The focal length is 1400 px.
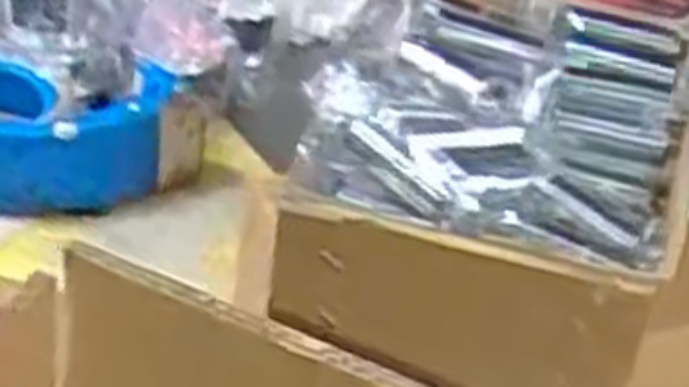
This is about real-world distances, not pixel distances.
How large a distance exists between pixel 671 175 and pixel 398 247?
0.136 meters

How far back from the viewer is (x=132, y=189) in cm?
77.1

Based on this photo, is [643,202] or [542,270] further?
[643,202]

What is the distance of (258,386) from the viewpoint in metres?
0.431

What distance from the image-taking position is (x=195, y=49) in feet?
2.787

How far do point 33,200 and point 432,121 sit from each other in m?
0.287

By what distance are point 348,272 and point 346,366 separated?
126mm

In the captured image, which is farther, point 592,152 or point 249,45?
point 249,45

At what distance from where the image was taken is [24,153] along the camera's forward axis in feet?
2.460

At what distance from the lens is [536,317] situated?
51.1 centimetres

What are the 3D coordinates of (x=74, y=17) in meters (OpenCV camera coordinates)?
(-0.156, -0.102, 0.817)

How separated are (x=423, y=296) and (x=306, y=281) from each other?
4.7 centimetres

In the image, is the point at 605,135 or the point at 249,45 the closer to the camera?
the point at 605,135

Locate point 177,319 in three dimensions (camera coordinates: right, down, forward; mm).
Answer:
(-51, 38, 427)

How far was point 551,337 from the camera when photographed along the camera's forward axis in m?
0.516

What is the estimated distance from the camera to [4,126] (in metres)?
0.751

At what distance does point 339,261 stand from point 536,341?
0.079 metres

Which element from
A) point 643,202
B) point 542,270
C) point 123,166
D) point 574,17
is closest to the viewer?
point 542,270

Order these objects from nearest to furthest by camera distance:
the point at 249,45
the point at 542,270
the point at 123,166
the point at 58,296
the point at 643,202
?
the point at 58,296 < the point at 542,270 < the point at 643,202 < the point at 123,166 < the point at 249,45

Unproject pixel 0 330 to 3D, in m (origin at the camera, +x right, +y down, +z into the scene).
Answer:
(-0.116, 0.046, 0.469)

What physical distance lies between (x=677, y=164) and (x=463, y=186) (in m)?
0.102

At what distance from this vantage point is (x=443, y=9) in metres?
0.626

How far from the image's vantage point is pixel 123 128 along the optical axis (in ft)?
2.501
